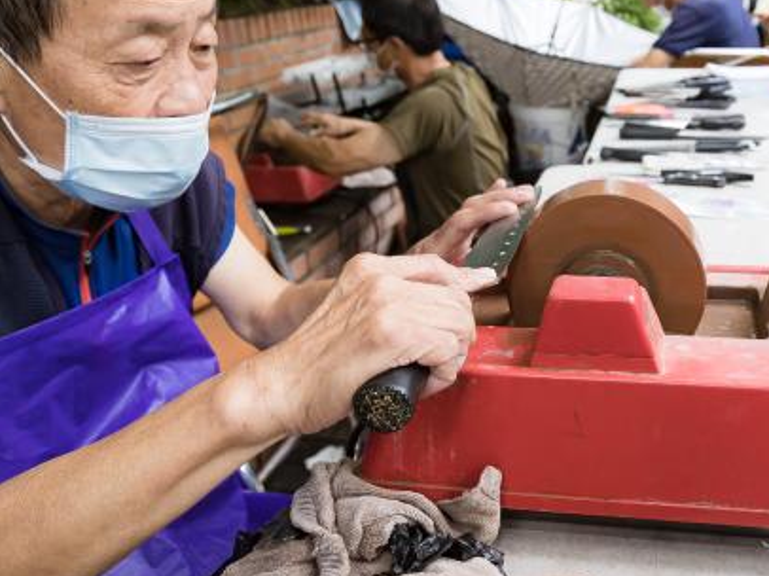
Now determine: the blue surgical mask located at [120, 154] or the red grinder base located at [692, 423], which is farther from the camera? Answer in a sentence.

Comparing the blue surgical mask located at [120, 154] with the red grinder base located at [692, 423], the object at greater depth is the blue surgical mask.

